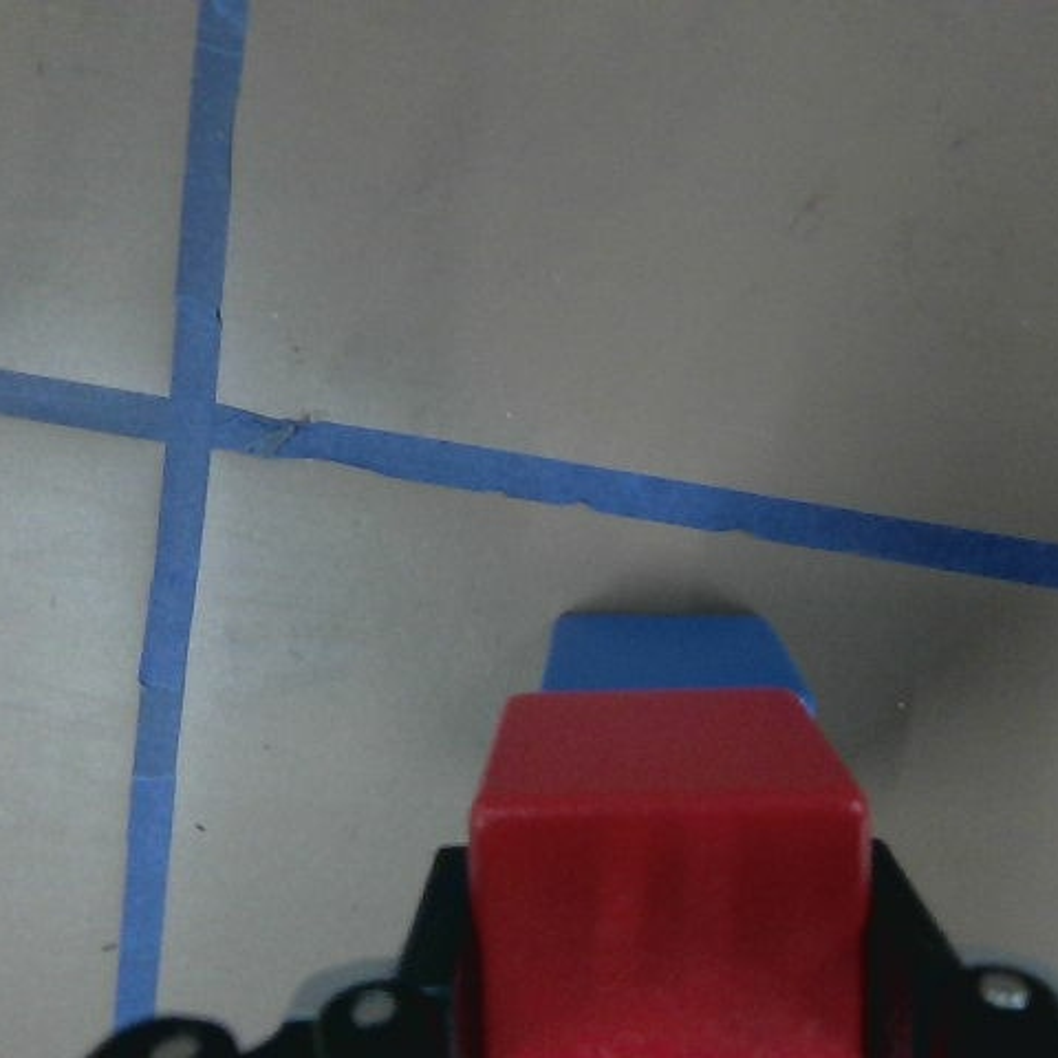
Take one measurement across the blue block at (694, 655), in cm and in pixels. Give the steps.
Actual size ≈ 5.0 cm
Opposite edges: (550, 642), (796, 665)
Size in pixels = √((796 - 550)² + (665 - 642)²) = 247 px
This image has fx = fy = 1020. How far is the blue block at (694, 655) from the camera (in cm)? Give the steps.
Depth = focal length · actual size / size in pixels = 1020 · 5.0 / 247 = 20.6 cm
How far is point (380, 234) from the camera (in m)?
0.214
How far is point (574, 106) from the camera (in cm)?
20.9
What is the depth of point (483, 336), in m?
0.218
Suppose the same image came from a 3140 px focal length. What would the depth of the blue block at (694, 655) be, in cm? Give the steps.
Depth = focal length · actual size / size in pixels = 3140 · 5.0 / 247 = 63.6 cm
